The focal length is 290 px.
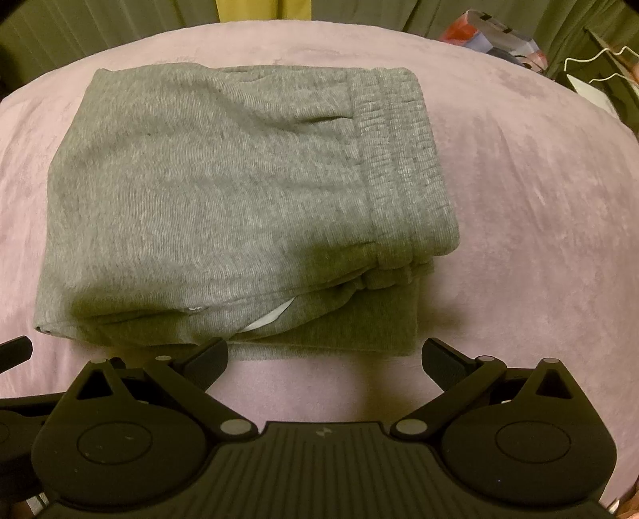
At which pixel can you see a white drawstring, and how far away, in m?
(267, 317), 0.147 m

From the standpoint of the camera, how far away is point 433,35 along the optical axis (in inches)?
31.58

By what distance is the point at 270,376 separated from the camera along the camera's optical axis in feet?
0.671

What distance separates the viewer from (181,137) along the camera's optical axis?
0.129m

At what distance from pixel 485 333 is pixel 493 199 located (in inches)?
5.05

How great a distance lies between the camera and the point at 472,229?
240 mm

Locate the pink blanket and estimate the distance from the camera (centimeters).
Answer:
(519,239), 24.2 centimeters

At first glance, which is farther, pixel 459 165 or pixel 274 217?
pixel 459 165

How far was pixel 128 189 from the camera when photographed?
122 millimetres

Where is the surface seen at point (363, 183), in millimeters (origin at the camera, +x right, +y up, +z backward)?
(19, 40, -140)

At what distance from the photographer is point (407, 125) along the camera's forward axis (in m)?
0.143

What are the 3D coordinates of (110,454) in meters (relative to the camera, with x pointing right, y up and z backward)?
(-0.041, -0.036, -0.036)

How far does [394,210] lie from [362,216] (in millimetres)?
16

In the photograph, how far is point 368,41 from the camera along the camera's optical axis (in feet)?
0.875

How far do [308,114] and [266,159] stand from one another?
0.109ft

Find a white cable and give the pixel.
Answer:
(589, 60)

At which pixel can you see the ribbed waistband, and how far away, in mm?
(391, 151), 142 mm

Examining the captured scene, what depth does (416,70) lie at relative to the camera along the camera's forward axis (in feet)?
0.881

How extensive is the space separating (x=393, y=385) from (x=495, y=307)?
113 mm

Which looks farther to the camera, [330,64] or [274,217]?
[330,64]

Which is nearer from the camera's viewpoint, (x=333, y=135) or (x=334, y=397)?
(x=333, y=135)
